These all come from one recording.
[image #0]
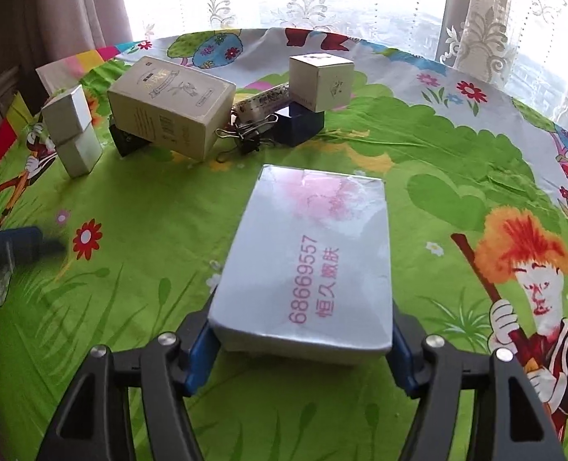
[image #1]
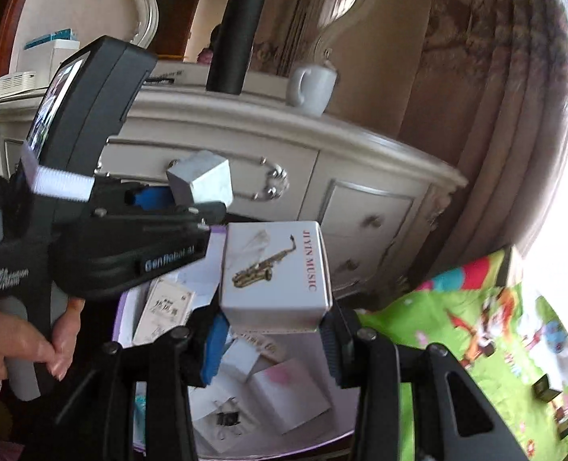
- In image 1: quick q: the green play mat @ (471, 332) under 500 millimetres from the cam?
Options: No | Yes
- Yes
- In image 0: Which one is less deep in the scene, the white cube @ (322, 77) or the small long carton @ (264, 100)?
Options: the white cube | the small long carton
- the white cube
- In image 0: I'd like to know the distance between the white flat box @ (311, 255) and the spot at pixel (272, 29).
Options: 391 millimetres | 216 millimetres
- 391 millimetres
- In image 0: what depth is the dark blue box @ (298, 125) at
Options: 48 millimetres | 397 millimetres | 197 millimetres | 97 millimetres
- 197 millimetres
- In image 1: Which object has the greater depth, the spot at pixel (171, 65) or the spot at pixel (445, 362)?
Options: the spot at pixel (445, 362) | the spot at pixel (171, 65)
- the spot at pixel (171, 65)
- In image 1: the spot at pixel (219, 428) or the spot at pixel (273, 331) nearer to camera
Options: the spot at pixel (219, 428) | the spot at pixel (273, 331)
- the spot at pixel (273, 331)
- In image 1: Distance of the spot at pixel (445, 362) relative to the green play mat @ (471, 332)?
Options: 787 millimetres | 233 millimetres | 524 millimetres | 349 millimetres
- 349 millimetres
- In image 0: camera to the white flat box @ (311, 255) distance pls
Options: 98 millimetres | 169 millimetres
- 98 millimetres
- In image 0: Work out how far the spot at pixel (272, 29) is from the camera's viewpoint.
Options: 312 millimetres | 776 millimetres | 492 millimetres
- 312 millimetres
